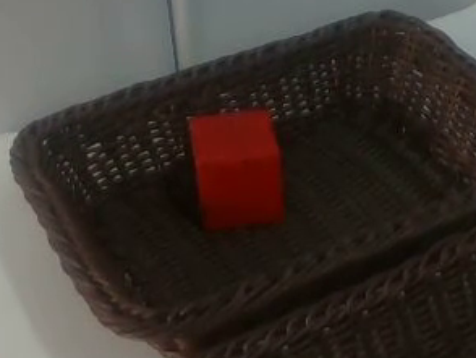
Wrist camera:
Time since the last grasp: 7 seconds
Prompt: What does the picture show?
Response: A red cube sits in a dark brown woven basket on a white surface, with part of another woven basket in front.

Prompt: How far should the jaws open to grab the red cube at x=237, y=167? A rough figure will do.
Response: About 5 centimetres.

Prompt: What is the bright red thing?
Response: A cube-shaped block.

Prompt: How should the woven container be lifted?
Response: Grip its rim, keeping it level.

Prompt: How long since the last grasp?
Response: The last grasp was 7 seconds ago.

